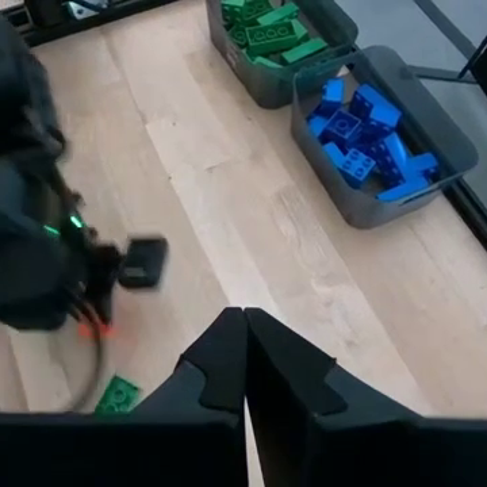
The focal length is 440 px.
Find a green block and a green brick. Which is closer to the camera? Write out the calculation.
Green block: pixel (119, 397), depth ≈ 43.1 cm
Green brick: pixel (271, 38), depth ≈ 59.5 cm
Depths: 43.1 < 59.5
Closer to the camera: green block
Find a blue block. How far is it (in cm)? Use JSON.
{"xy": [414, 184], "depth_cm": 50.4}
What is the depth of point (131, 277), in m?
0.371
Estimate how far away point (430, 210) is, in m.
0.530
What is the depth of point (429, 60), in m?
1.725
